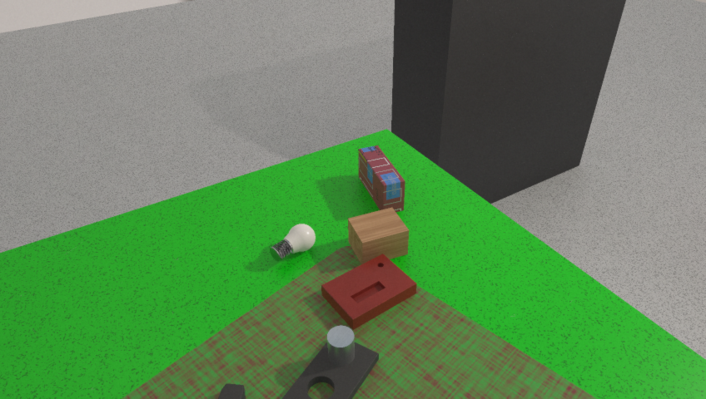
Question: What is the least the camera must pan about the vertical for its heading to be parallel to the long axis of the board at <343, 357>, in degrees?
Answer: 32 degrees.

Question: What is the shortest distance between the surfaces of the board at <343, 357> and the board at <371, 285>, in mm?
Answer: 15 millimeters.

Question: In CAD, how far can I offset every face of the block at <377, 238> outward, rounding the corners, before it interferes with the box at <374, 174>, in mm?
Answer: 28 millimeters.

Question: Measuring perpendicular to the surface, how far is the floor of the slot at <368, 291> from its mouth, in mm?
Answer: 5 millimeters.

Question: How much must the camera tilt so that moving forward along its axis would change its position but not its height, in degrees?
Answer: 37 degrees.

